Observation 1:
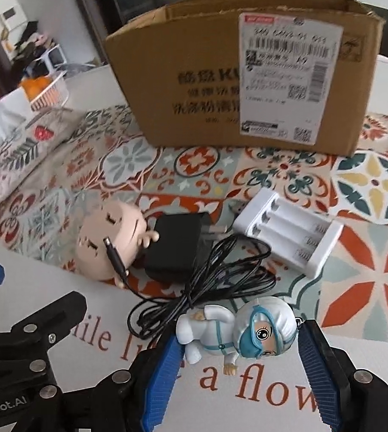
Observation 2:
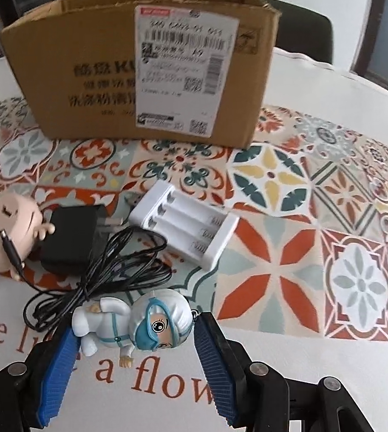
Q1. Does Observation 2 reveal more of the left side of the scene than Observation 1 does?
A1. no

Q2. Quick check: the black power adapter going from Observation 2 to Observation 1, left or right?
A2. right

